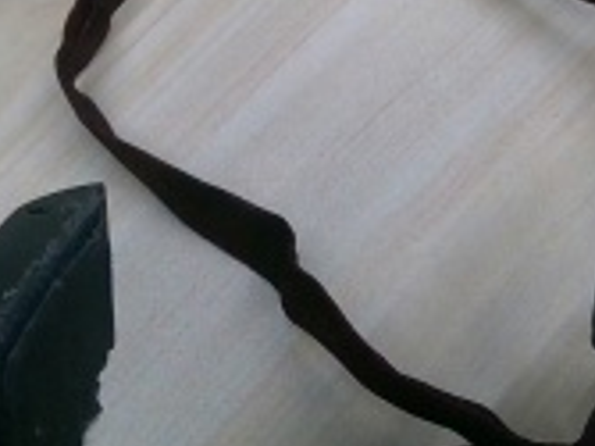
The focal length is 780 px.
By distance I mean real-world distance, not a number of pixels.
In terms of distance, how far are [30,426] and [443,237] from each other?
0.097m

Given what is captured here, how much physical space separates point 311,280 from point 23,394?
0.082m

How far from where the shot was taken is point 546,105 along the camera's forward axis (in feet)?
0.536

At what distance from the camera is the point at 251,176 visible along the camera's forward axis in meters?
0.162

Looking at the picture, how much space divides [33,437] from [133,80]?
0.112 meters

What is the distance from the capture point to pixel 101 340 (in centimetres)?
9.6

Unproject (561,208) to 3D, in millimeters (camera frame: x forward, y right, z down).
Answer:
(154, 52, -3)

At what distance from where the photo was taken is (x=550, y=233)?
0.152 metres

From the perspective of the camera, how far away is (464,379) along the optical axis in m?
0.143

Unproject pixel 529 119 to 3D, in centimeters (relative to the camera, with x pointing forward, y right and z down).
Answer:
(16.2, 4.9, -2.2)

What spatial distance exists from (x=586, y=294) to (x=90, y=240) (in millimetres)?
98

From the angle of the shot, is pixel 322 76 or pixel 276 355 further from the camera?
pixel 322 76

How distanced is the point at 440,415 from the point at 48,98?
4.25 inches

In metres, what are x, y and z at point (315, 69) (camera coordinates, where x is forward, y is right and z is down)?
(0.171, 0.004, -0.034)

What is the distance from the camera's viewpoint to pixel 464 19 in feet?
0.567

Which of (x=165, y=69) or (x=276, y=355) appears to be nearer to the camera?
(x=276, y=355)

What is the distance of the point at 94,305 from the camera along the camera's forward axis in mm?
93

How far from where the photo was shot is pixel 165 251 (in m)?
0.157

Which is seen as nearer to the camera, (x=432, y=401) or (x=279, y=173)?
(x=432, y=401)

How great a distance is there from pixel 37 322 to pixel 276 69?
10.7 cm

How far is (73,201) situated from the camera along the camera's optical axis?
0.308 feet
